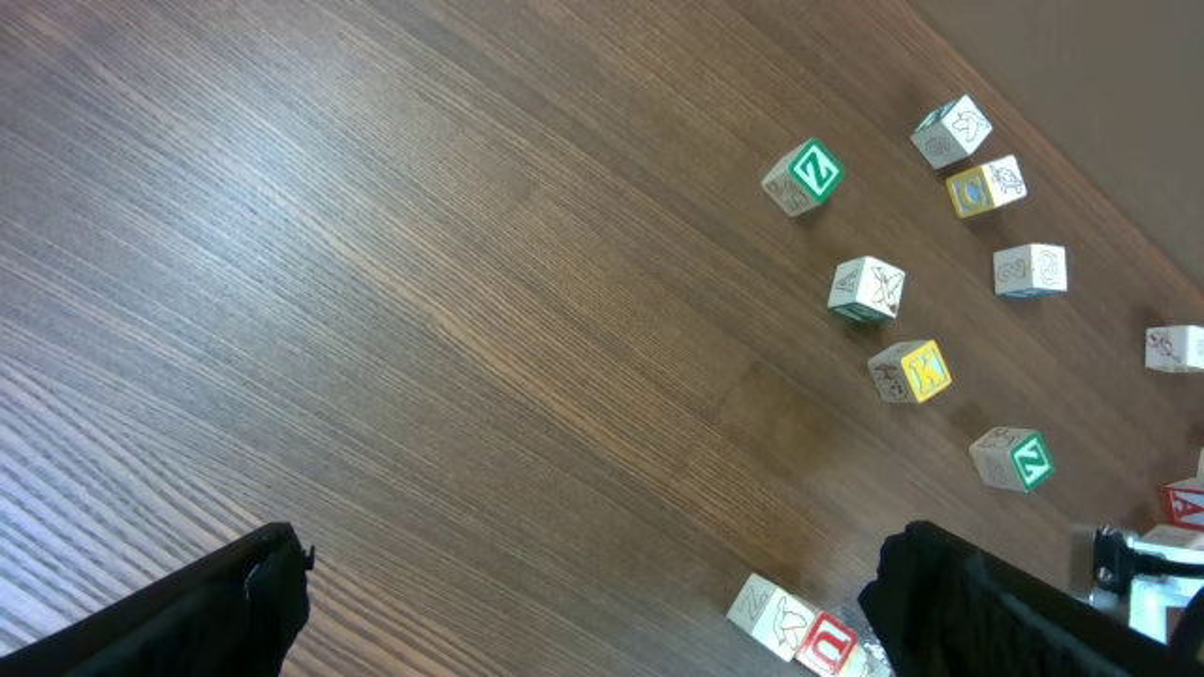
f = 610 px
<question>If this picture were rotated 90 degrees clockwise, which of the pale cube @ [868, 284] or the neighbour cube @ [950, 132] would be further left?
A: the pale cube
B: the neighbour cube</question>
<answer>A</answer>
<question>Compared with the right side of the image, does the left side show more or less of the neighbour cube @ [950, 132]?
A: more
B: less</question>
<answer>B</answer>
